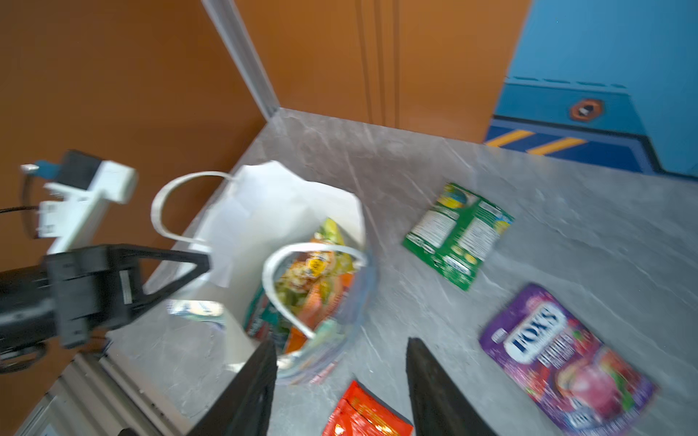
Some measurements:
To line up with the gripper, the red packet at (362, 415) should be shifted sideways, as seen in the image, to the left.
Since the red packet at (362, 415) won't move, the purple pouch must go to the left in the image to meet it.
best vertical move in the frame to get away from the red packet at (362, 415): up
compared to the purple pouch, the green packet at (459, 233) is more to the left in this shot.
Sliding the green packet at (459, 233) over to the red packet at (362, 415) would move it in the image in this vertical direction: down.
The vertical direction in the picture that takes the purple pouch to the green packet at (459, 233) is up.
